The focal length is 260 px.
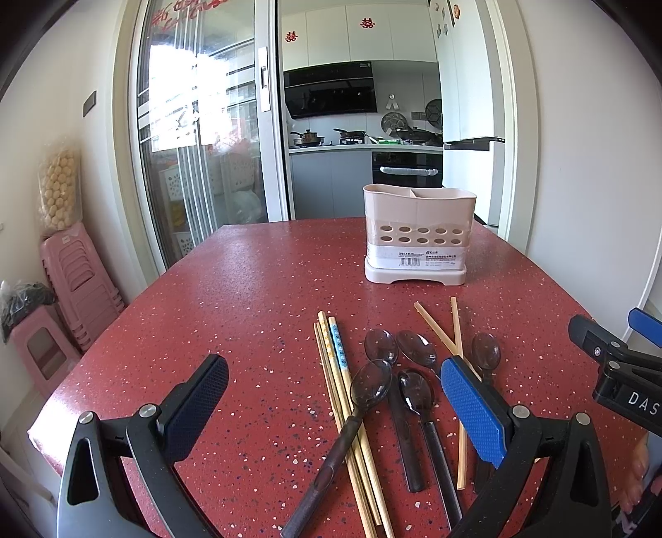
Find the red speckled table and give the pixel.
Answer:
(257, 298)

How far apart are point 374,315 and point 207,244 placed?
0.494 meters

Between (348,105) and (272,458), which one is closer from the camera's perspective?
(272,458)

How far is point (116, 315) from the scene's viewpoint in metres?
1.022

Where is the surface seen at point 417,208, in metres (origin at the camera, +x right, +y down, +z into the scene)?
(0.106, -0.094, 0.303)

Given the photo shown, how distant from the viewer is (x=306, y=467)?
0.483 feet

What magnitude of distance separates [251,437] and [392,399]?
4.68 inches

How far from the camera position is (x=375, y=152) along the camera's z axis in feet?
6.031

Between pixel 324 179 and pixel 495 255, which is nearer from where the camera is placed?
pixel 495 255

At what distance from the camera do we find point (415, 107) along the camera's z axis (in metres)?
1.951

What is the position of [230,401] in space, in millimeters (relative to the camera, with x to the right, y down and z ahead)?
(-93, 107, 200)

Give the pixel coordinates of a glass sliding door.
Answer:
(198, 137)

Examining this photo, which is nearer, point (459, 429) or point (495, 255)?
point (459, 429)

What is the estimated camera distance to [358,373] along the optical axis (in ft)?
0.697

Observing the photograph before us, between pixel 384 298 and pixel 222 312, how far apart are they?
0.728 feet

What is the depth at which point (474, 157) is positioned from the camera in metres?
0.756

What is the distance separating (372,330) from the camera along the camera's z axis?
0.857 ft

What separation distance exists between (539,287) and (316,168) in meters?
1.998

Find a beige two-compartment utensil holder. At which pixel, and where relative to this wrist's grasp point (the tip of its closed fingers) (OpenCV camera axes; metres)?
[418, 233], offset (0.113, -0.101, 0.192)

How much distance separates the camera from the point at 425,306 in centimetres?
31.4
